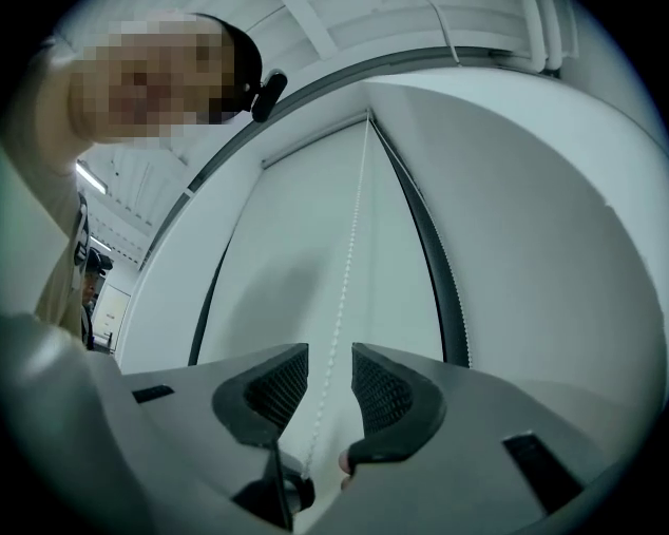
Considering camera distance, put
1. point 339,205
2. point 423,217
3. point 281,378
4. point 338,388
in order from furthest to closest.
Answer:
point 339,205 → point 423,217 → point 338,388 → point 281,378

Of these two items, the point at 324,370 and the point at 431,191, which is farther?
the point at 431,191

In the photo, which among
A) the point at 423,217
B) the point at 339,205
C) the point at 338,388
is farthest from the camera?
the point at 339,205

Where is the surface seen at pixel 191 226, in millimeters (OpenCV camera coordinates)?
(-580, -168, 504)

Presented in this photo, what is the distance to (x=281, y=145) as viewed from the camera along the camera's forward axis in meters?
0.863

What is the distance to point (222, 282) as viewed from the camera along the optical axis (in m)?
0.517

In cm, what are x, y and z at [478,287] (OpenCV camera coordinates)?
(22.9, 3.2, 20.3)

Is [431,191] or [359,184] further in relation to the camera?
[359,184]

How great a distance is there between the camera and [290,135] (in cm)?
81.4

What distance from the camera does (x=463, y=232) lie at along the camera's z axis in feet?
0.818

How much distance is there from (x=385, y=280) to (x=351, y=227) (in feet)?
0.522

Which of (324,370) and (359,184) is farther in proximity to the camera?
(359,184)

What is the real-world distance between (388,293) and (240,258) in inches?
20.40

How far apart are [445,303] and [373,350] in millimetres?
196

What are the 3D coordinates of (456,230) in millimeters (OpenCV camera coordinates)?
(230, -69, 256)

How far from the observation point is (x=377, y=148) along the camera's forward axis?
50.7 cm

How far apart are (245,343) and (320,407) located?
0.786ft

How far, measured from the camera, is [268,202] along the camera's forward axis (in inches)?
25.50

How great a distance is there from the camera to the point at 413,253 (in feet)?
0.926

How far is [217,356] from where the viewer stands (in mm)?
363

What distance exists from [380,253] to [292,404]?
281 millimetres

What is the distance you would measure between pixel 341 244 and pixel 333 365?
0.250 meters

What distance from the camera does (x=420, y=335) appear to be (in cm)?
21.7
